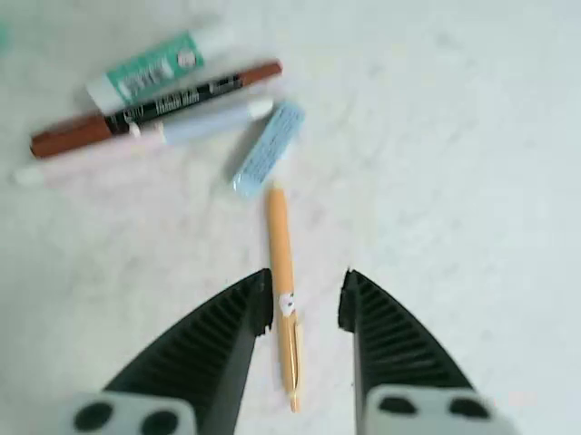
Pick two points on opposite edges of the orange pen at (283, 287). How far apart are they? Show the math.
True size ~ 14.3 cm
Opposite edges: (273, 181), (296, 411)
Apparent size = sqrt((296 - 273)**2 + (411 - 181)**2) = 231 px
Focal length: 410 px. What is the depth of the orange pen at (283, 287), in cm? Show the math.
Distance = focal length * true size / apparent size = 410 * 14.3 / 231 = 25.4 cm
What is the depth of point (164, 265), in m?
0.237
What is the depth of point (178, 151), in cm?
23.4
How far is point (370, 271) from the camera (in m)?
0.254
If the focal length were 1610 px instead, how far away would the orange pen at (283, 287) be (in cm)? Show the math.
Distance = focal length * true size / apparent size = 1610 * 14.3 / 231 = 99.7 cm
